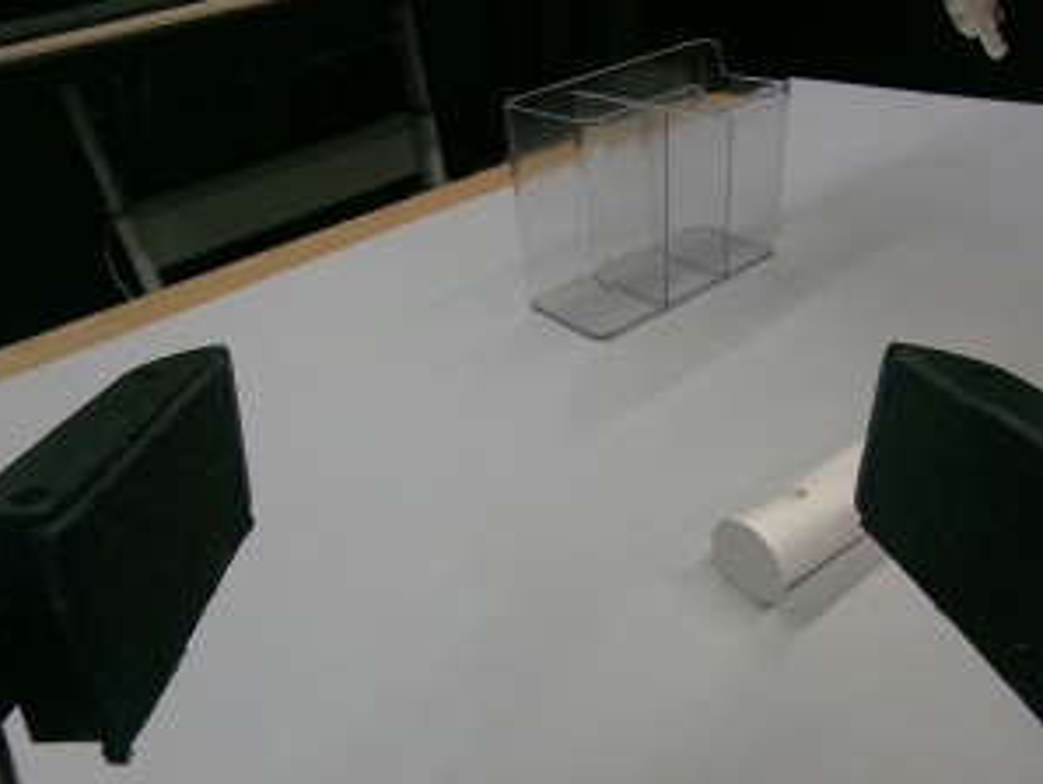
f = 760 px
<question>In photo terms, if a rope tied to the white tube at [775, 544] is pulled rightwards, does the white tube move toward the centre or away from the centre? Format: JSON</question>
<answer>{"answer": "away from the centre"}</answer>
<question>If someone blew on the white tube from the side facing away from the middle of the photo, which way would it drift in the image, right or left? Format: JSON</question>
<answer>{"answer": "left"}</answer>
